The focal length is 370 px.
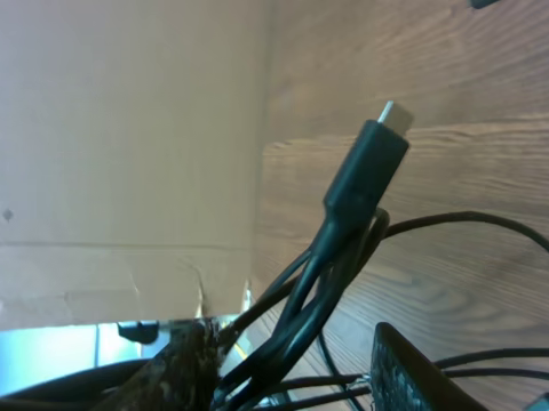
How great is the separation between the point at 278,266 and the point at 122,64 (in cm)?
47.2

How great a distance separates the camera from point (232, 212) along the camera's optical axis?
2.625 feet

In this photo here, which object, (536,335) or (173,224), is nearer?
(536,335)

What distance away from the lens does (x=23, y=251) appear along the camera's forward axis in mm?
656

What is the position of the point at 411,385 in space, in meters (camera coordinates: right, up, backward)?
(0.024, -0.031, -0.063)

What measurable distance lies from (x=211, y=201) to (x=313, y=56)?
0.35m

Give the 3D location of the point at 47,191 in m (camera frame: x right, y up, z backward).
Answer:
(-0.392, 0.025, -0.666)

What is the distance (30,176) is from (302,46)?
0.52 meters

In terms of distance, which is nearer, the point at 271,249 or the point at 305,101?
the point at 305,101

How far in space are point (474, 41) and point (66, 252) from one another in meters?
0.70

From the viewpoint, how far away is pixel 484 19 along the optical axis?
0.33 m

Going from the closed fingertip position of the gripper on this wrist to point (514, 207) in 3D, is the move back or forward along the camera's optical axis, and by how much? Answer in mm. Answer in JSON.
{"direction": "forward", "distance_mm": 201}

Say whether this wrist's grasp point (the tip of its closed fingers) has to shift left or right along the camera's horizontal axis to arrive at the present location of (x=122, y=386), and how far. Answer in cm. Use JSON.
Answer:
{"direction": "left", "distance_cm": 3.1}

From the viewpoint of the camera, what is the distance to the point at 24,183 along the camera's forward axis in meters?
0.65

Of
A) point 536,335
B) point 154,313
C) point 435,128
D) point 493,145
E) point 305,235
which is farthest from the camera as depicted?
point 154,313

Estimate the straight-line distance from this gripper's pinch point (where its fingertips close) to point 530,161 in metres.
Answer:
0.29

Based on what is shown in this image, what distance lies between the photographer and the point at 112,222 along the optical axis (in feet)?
2.33

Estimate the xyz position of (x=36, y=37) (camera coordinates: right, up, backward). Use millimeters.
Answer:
(-401, 284, -646)

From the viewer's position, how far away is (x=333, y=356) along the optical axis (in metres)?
0.52

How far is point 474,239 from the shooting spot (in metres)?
0.33

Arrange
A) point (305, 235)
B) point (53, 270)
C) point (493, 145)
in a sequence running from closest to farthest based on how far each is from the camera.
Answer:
point (493, 145)
point (305, 235)
point (53, 270)

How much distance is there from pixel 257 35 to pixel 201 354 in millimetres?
813

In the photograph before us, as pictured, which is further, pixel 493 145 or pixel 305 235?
pixel 305 235

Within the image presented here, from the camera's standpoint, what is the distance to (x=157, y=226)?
2.433 feet

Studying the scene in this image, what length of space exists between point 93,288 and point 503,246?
26.46 inches

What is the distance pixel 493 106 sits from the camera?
31.7 cm

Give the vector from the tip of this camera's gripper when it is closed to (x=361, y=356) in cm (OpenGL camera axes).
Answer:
(10.5, -15.9, -37.1)
